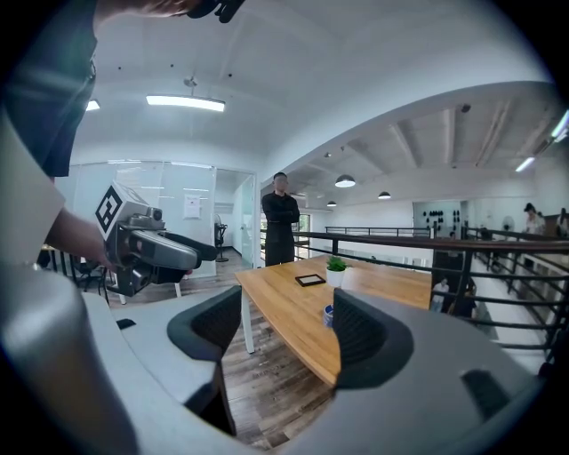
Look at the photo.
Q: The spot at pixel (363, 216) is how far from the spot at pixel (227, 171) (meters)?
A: Close to 5.84m.
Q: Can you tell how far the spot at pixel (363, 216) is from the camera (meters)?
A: The spot at pixel (363, 216) sits about 5.80m away.
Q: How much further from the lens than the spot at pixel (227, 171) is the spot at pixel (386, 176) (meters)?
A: 1.85m behind.
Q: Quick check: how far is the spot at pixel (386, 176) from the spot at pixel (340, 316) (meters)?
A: That's roughly 6.53m.
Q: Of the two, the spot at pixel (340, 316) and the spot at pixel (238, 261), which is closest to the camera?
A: The closer one is the spot at pixel (340, 316).
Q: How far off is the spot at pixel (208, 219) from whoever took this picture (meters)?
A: Depth: 2.59m.
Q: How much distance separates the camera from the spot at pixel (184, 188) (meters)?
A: It's 2.28m away.
